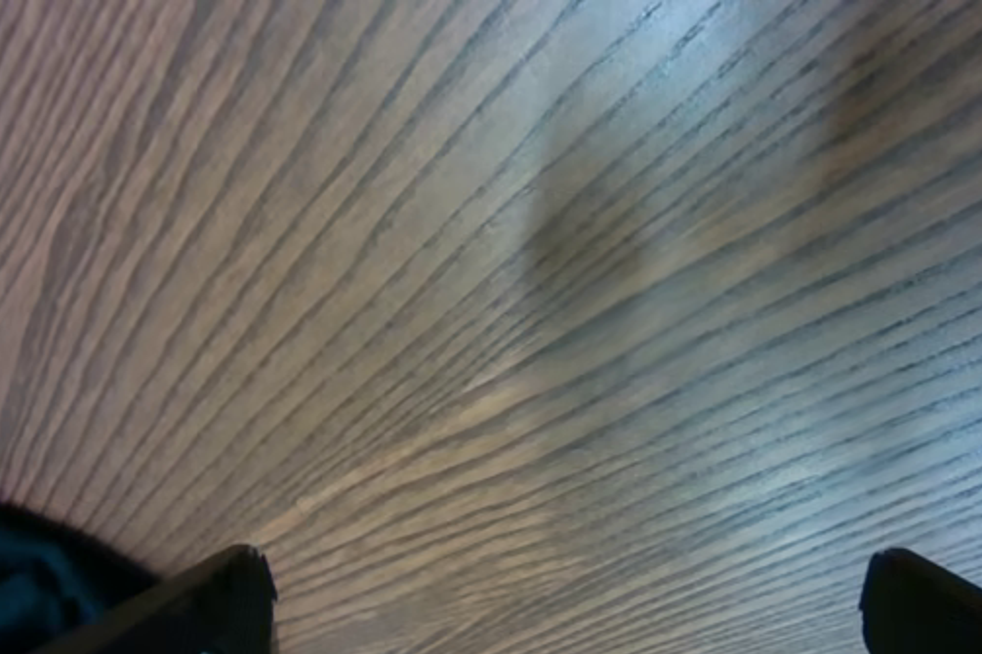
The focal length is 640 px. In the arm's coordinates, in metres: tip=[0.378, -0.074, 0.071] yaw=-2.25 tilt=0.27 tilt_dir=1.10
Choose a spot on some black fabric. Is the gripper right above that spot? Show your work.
Black fabric: at (40, 578)
Going straight down, the gripper lands at: (648, 346)
Gap right in the image: about -0.288 m
Gap up in the image: about -0.168 m
Image right, in the arm's axes = (cos(yaw), sin(yaw)) = (cos(-2.25), sin(-2.25)) = (-0.628, -0.778)
Image up, in the arm's axes = (-sin(yaw), cos(yaw)) = (0.778, -0.628)
Move = gap right * image right + gap up * image up = -0.288 * (-0.628, -0.778) + (-0.168) * (0.778, -0.628) = (0.050, 0.330) m
Goal = tip + move = (0.378, -0.074) + (0.050, 0.330) = (0.428, 0.256) m
Length of the move = sqrt(0.050^2 + 0.330^2) = 0.334 m
Lined up (within 0.02 m)? 0.334 >= 0.02, so no
